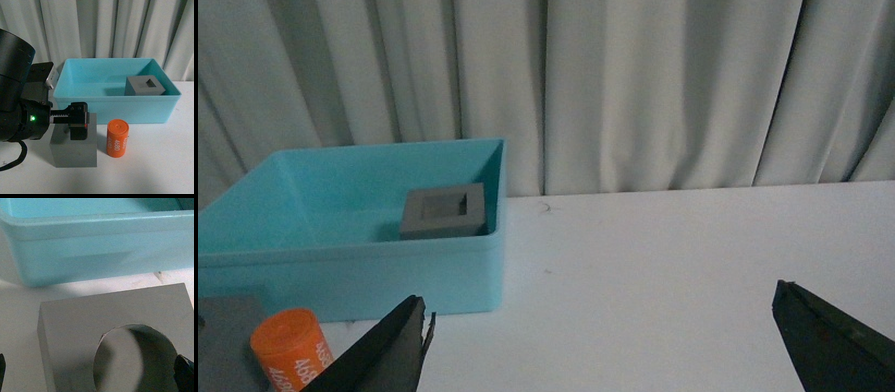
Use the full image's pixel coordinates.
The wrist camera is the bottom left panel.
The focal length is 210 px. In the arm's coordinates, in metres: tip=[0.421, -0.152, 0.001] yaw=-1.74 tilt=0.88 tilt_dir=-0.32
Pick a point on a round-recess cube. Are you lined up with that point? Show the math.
Round-recess cube: pixel (66, 336)
Going straight down, the gripper lands at: (84, 357)
Offset right in the image: about -0.009 m
Offset up in the image: about 0.010 m
Image right, in the arm's axes = (cos(yaw), sin(yaw)) = (cos(-1.74), sin(-1.74)) = (-0.168, -0.986)
Image up, in the arm's axes = (-sin(yaw), cos(yaw)) = (0.986, -0.168)
Move = offset right * image right + offset up * image up = -0.009 * (-0.168, -0.986) + 0.010 * (0.986, -0.168) = (0.011, 0.007) m
Goal = tip + move = (0.421, -0.152) + (0.011, 0.007) = (0.432, -0.145) m
Distance to move = sqrt(0.011^2 + 0.007^2) = 0.013 m
Lined up (within 0.02 m)? 0.013 < 0.02, so yes
